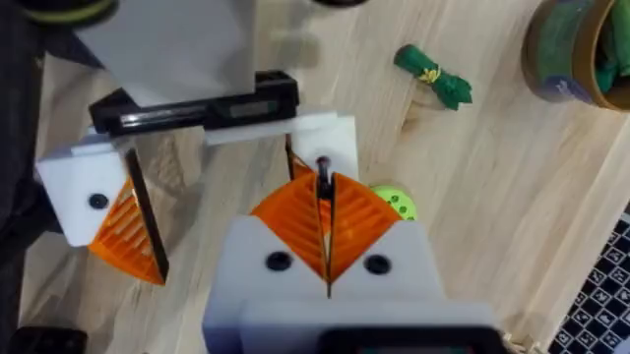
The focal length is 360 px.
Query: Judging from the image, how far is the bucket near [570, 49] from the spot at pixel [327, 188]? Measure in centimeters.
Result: ~32.8 cm
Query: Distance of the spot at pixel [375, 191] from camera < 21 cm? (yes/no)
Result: no
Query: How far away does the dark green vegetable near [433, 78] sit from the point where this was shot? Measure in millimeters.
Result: Estimated at 389 mm.
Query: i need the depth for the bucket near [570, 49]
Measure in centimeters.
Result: Around 36.4 cm.
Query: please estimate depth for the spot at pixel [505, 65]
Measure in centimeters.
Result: About 43.0 cm.
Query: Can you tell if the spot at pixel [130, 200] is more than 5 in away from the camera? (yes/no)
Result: yes
